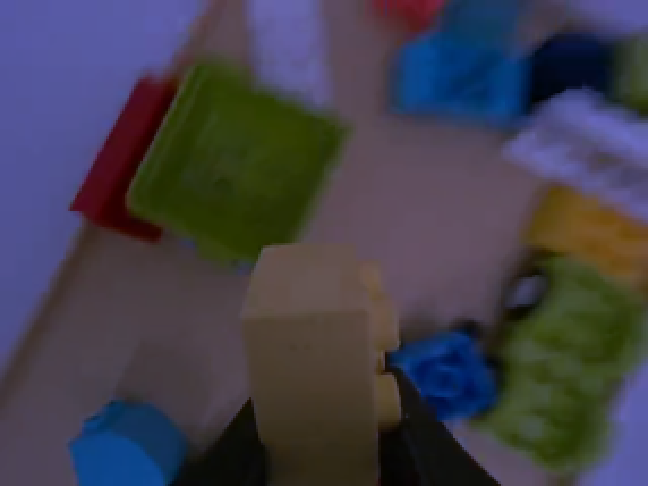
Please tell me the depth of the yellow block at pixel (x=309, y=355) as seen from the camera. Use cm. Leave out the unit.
6.0
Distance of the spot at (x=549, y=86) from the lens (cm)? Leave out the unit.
18.8
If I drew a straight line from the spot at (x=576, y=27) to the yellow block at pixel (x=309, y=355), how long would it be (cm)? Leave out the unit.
26.2
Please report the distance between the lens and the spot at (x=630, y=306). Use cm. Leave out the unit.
19.0
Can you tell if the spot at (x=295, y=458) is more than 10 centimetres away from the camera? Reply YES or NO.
NO
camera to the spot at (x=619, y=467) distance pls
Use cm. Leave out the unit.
21.7
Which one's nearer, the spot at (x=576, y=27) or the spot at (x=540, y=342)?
spot at (x=540, y=342)
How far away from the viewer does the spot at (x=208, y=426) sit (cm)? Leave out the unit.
19.5
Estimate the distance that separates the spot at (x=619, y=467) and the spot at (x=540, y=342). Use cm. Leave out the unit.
10.1
